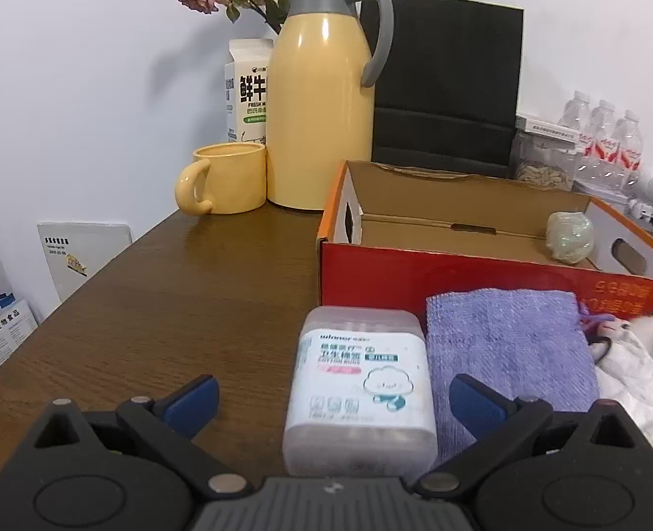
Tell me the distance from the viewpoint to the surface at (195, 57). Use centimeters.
The range from the camera to the surface at (195, 57) is 62.5 cm.
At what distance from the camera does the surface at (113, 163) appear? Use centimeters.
The camera sees the surface at (113, 163) at a depth of 76.2 cm.
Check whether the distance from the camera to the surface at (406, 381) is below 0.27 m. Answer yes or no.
yes
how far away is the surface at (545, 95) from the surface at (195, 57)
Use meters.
Between the surface at (195, 57) and the surface at (545, 95), the distance is 0.692 m.
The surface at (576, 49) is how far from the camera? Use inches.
Looking through the camera, the surface at (576, 49) is about 18.8 in away.
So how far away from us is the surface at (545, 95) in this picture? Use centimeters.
The surface at (545, 95) sits 54.2 cm from the camera.
